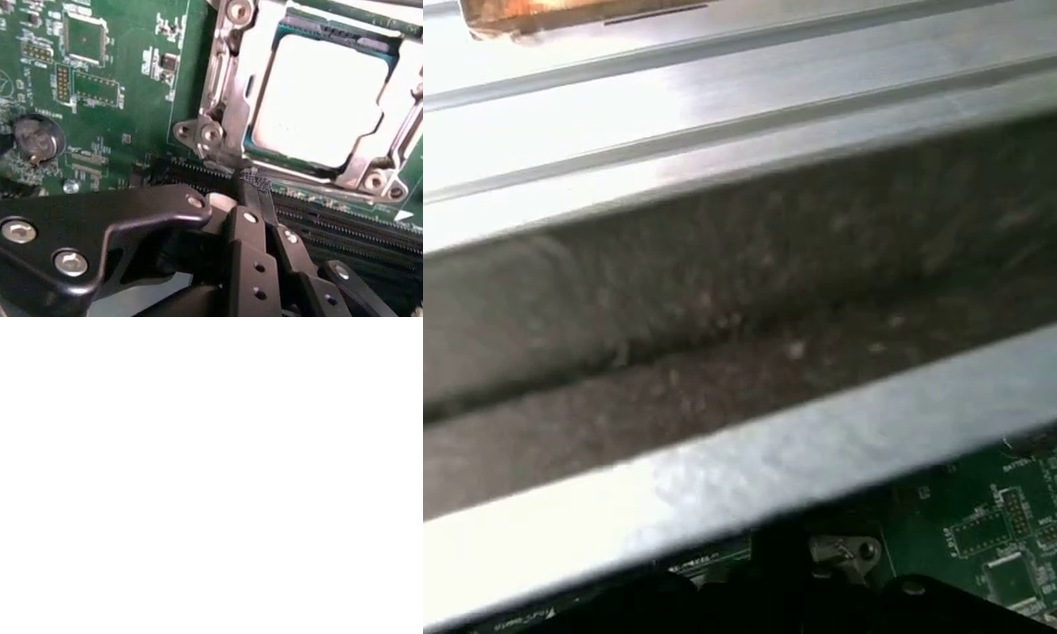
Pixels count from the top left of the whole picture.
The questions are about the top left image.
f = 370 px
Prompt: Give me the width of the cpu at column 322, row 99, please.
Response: Maybe 4.4 cm.

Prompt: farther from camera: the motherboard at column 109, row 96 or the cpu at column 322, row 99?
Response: The more distant is the motherboard.

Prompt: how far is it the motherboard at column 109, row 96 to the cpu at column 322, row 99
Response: Close to 8.7 cm.

